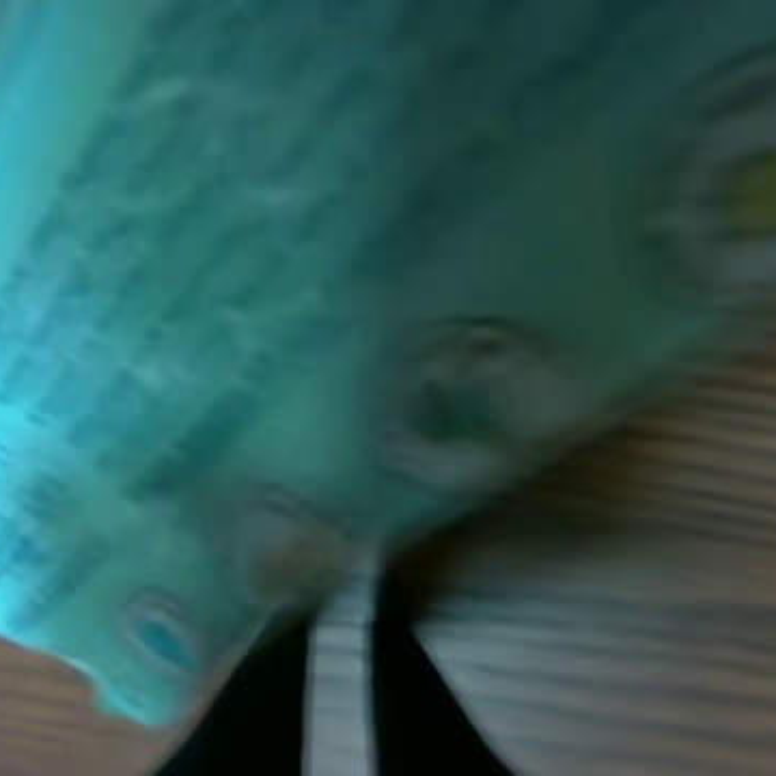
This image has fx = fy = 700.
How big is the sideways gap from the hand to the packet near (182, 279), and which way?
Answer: 0.016 meters left to line up with the packet near (182, 279).
